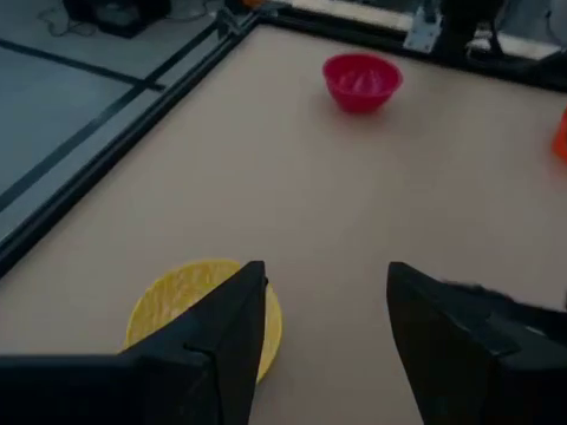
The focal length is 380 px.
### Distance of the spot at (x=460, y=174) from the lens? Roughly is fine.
0.52 m

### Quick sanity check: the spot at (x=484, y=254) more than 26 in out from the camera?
no

